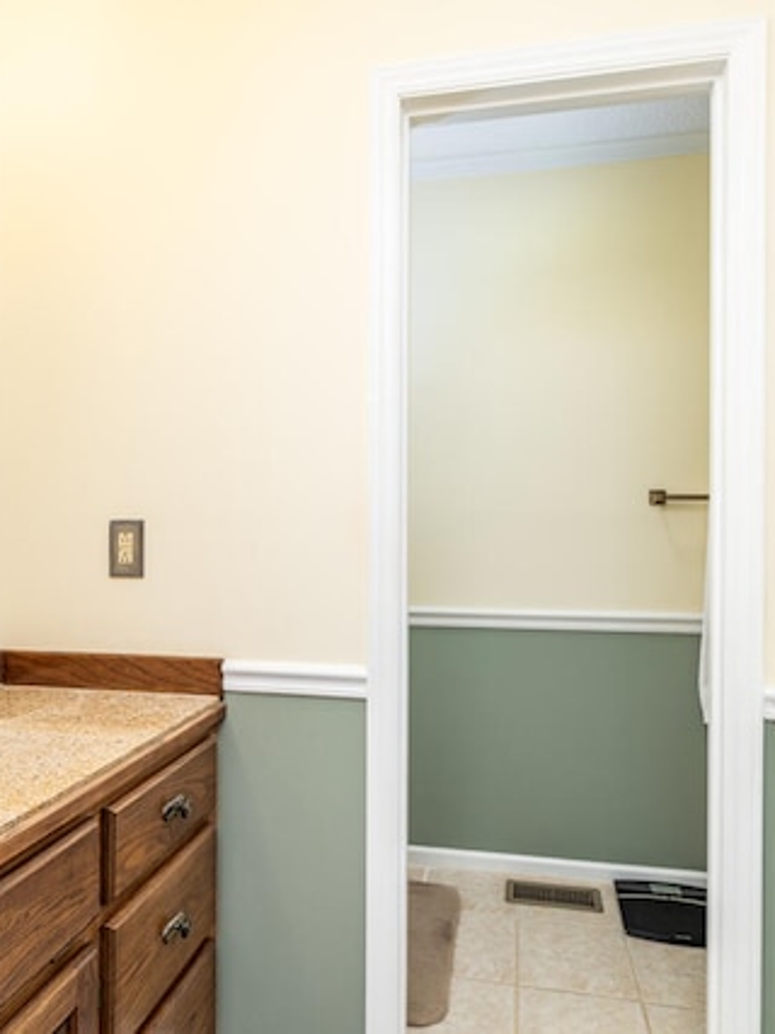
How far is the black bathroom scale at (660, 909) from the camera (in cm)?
228.1
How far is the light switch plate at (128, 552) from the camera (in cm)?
162.0
